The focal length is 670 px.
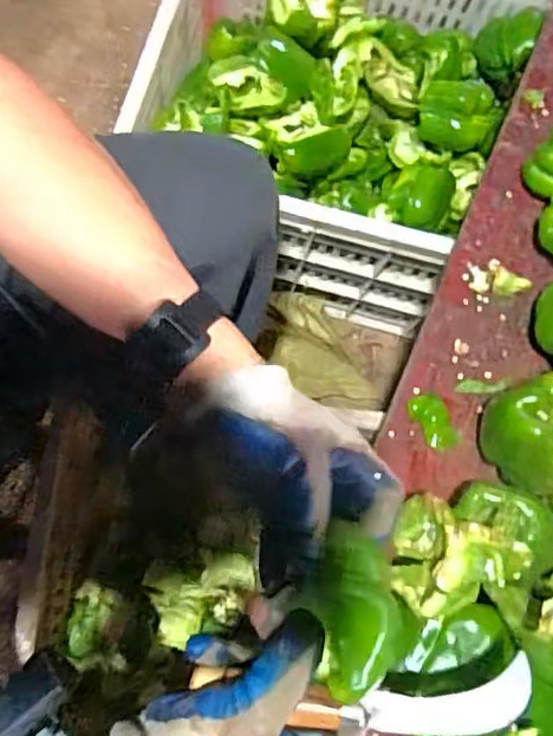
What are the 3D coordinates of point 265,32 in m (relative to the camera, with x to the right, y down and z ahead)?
(-0.015, -0.365, 0.711)

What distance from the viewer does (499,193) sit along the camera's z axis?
60.6 cm

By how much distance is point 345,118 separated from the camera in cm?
68.2

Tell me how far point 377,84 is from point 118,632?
0.623m

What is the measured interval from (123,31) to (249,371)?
85.0cm

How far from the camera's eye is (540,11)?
74.5 cm

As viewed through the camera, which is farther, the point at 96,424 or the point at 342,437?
the point at 96,424

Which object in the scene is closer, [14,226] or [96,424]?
[14,226]

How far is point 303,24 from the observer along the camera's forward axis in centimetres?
67.8

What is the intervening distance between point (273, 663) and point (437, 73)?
63.9cm

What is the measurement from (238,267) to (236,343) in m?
0.092

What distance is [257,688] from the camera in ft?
1.152

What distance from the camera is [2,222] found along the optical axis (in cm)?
37.8

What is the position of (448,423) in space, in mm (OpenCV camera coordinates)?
(131, 42, 537)

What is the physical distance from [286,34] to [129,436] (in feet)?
1.487

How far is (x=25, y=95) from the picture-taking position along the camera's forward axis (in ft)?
1.187

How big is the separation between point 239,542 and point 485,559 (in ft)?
0.951

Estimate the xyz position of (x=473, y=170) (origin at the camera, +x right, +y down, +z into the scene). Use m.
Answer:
(0.212, -0.219, 0.746)

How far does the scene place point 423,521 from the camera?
47.3cm

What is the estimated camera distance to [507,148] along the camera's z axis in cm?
61.2
